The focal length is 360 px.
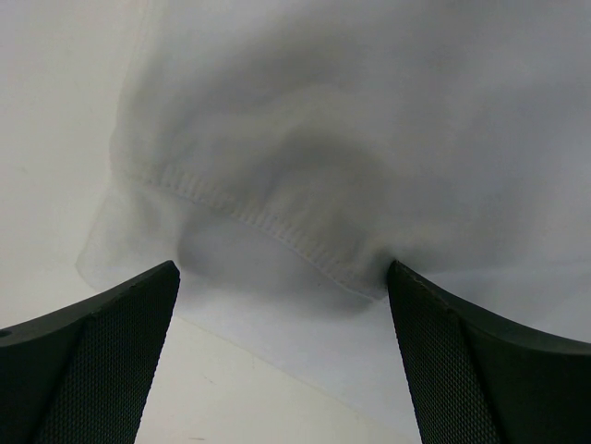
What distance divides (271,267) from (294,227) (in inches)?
0.91

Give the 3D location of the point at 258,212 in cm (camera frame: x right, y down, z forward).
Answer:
(-1.5, -0.5, 14.1)

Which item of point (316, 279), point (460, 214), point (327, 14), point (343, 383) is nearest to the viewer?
point (327, 14)

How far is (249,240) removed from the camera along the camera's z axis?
148 mm

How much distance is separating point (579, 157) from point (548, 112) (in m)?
0.02

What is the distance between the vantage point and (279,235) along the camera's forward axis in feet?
0.47

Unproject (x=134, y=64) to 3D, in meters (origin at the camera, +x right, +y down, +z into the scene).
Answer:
(-0.055, -0.055, 0.122)

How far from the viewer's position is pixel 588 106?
0.358 feet

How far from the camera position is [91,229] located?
0.535 ft

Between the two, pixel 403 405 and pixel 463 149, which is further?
pixel 403 405

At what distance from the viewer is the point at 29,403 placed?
0.216 feet

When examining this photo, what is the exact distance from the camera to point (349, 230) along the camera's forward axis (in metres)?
0.14

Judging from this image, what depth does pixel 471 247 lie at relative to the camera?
0.448 ft

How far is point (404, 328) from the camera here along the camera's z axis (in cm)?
12.3

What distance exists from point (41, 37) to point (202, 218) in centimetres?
8.3

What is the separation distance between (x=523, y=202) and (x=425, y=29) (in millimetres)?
68

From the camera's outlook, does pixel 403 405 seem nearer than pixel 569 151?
No

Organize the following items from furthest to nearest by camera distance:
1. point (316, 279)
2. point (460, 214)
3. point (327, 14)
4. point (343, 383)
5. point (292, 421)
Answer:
point (292, 421)
point (343, 383)
point (316, 279)
point (460, 214)
point (327, 14)

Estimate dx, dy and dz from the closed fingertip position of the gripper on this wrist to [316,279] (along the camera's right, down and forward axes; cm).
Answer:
(1.5, 0.6, 0.3)

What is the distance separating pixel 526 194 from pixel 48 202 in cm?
19.3

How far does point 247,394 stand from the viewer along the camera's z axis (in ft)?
0.69

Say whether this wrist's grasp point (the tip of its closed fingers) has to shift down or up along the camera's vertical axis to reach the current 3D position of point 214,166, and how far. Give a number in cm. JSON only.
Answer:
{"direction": "up", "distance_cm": 3.8}

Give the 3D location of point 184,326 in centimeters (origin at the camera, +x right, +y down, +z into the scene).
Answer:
(-5.8, 5.3, 18.8)

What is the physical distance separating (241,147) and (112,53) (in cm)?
5.4

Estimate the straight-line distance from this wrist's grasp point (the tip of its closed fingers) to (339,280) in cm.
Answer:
2.5

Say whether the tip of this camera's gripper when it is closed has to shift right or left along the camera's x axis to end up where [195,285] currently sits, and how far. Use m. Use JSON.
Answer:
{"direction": "left", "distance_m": 0.040}

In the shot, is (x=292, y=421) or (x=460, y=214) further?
(x=292, y=421)
